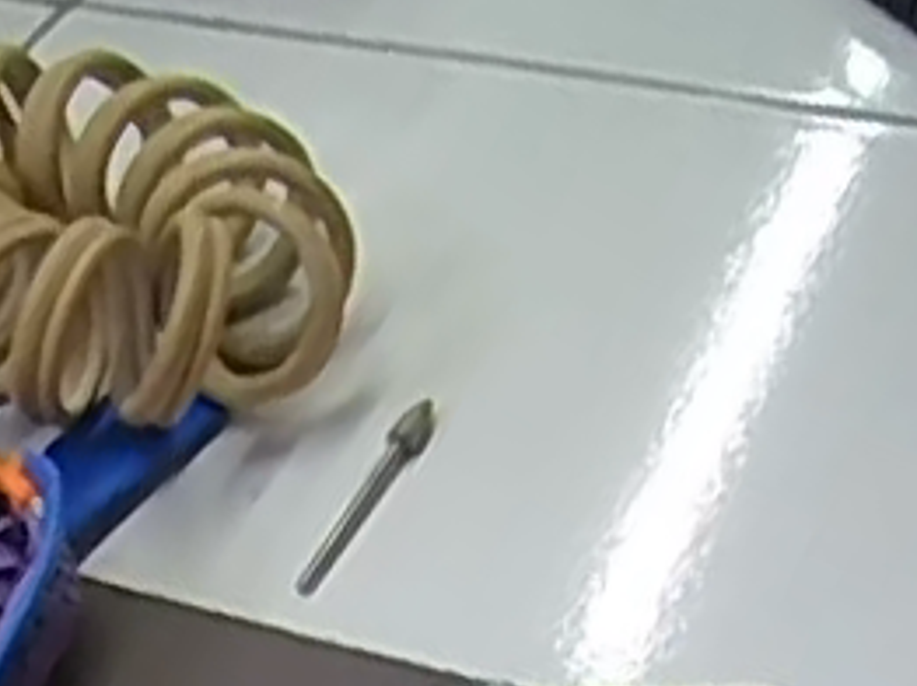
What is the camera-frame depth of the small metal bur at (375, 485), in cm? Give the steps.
Opposite edges: (434, 400), (302, 598)
True size across the line of sight ≈ 3.8 cm
Apparent size = √((434 - 302)² + (598 - 400)²) = 238 px
Focal length ≈ 1940 px
Depth = focal length × true size / apparent size = 1940 × 3.8 / 238 = 31.0 cm
